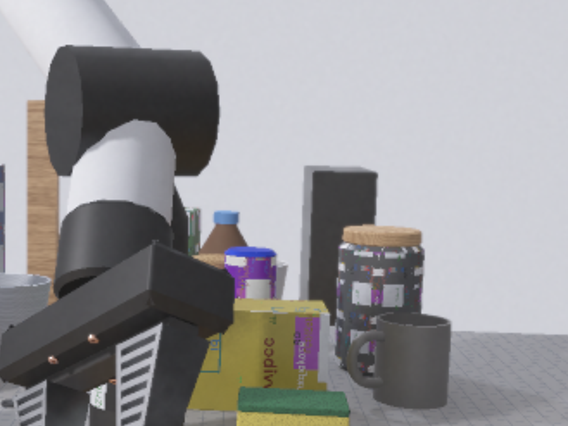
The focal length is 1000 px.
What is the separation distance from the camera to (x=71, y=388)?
0.47m

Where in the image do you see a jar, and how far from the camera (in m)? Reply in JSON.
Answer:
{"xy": [375, 283], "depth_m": 1.057}

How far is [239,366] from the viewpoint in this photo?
90.8 centimetres

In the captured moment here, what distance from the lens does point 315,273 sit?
269.8cm

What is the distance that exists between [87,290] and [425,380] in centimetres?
56.9

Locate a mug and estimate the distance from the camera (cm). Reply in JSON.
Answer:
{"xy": [406, 359], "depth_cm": 95.2}

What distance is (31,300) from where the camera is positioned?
1001 mm

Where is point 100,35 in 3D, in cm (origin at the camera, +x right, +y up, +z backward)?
(-9.6, 9.4, -52.4)

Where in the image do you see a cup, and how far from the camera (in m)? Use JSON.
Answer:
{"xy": [2, 306], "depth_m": 0.987}

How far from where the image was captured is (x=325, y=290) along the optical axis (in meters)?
2.70

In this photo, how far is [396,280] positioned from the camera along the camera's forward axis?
105.8cm

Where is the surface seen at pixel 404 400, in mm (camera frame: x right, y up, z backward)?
(111, -175, -955)

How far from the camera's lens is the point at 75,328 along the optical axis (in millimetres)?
437

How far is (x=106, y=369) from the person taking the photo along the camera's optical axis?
44.9 cm
